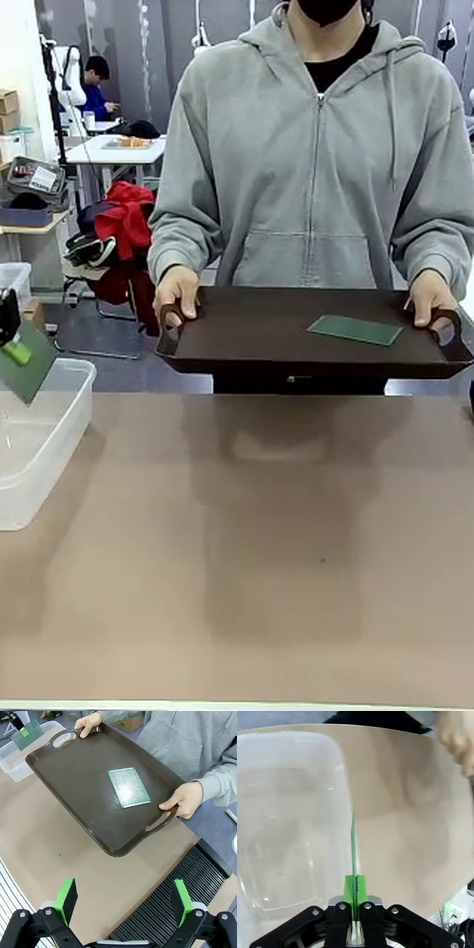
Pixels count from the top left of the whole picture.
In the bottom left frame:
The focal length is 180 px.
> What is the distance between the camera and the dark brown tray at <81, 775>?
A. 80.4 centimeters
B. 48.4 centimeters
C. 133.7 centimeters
B
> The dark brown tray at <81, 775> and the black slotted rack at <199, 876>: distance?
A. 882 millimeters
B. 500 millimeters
B
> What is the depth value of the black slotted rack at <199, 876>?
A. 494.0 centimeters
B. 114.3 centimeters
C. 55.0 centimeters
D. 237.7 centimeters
C
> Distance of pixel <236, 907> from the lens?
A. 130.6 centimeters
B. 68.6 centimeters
A
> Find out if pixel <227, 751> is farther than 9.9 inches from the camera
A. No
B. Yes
B
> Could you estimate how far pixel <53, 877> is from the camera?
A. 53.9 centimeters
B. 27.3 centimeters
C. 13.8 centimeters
A
